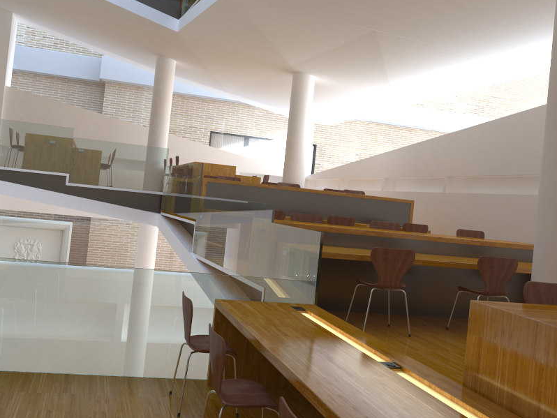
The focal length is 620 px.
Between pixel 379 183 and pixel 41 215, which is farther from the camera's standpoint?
pixel 41 215

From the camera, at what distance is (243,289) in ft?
15.0

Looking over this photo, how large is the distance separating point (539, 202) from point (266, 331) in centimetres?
274

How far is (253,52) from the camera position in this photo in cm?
1092

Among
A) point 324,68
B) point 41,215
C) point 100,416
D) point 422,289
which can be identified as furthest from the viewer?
point 41,215

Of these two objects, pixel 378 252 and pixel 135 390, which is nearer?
pixel 135 390

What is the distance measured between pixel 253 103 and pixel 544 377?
1408cm

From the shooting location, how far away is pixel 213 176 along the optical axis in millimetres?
9970

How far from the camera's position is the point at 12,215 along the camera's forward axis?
1439 centimetres

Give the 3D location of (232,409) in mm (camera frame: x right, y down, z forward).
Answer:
(-291, 1272, 3980)

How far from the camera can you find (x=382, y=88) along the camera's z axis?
455 inches

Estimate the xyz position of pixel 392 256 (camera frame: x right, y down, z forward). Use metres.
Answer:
(0.90, 0.37, 4.94)

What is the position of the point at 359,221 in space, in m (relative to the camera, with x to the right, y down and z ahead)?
(1.18, 0.18, 9.04)

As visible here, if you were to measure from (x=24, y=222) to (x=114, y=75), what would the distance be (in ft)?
13.4

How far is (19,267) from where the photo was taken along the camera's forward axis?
4.23m

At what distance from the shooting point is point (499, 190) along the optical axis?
891 centimetres

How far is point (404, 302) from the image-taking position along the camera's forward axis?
239 inches

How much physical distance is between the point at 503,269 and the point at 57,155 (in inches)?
298

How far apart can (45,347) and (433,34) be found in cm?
612

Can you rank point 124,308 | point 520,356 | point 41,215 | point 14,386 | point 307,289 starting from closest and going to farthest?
point 520,356 < point 14,386 < point 124,308 < point 307,289 < point 41,215

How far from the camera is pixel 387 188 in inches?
471

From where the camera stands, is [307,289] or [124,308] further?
[307,289]

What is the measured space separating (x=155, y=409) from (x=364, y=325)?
182cm
